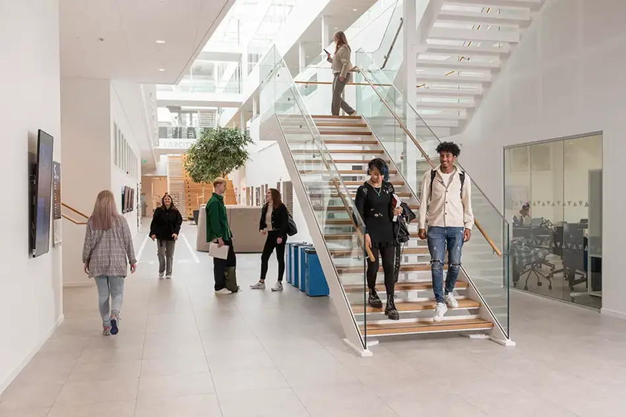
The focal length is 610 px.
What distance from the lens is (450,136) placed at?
12.2 metres

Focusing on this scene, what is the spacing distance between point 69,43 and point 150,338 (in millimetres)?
4977

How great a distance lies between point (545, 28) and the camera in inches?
377

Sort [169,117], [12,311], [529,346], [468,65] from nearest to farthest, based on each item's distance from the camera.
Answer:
[12,311] → [529,346] → [468,65] → [169,117]

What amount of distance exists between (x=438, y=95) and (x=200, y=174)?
18246 millimetres

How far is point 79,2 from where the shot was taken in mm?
7426

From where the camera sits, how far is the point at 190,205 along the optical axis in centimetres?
4191

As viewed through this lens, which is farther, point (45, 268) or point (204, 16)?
point (204, 16)

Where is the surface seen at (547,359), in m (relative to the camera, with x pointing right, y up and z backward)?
(2.25, -1.45, -5.86)

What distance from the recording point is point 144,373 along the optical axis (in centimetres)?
541

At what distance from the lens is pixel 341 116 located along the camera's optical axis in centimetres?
1127

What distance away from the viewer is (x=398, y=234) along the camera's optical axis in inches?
261

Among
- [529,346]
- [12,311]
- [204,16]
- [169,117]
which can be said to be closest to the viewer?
[12,311]

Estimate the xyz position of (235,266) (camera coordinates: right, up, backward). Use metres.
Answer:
(-1.27, -0.94, -9.92)

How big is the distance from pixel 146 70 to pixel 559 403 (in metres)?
9.30

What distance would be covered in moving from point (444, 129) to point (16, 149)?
28.2 ft

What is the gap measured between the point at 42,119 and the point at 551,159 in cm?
729

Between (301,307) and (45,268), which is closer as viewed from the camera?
(45,268)

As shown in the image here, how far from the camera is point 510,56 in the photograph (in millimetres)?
10445

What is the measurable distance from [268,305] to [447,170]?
345 centimetres

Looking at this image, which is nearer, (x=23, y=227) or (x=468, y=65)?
(x=23, y=227)

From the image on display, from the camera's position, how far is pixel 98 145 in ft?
37.1

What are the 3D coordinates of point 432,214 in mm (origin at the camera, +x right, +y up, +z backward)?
(1301, -65, -6645)
